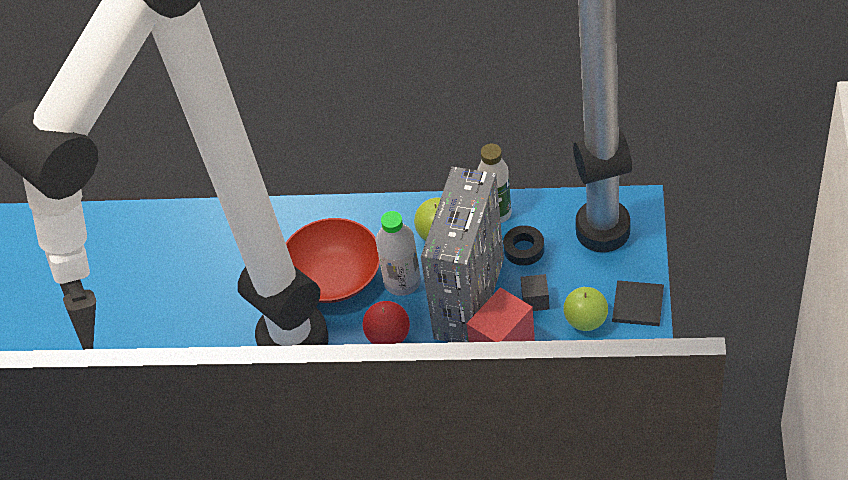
The range from the camera to the box at (462, 252) is 7.0 ft.
Between the block at (502, 320) and the spot at (791, 311), the more distant from the lens is the spot at (791, 311).
In this image, the depth of the bottle at (397, 255) is roughly 7.5 ft.
From the camera's viewpoint, the farther of the cube at (535, 291) and the spot at (129, 102) is the spot at (129, 102).
The spot at (758, 449) has a depth from the camera of 9.8 ft.
The nearer to the camera, of the spot at (493, 475) and the spot at (458, 307), is the spot at (493, 475).
